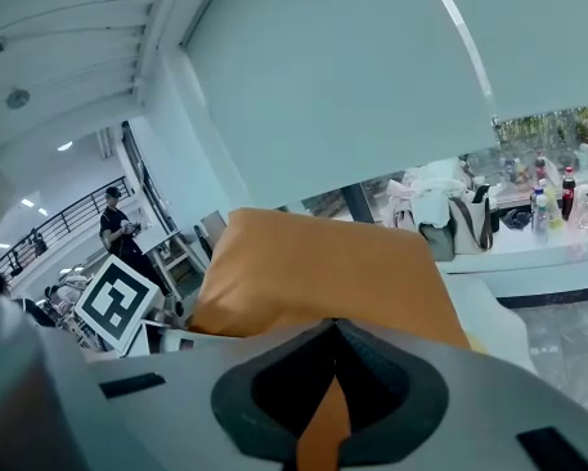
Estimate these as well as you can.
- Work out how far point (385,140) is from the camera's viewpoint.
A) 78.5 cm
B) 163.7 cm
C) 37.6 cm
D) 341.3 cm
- A
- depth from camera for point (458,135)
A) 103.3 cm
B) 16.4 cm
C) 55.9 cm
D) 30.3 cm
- C
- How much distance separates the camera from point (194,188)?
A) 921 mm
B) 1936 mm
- B
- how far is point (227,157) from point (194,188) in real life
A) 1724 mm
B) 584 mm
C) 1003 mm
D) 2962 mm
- B
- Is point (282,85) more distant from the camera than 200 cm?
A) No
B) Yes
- A
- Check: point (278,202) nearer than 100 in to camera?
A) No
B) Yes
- B
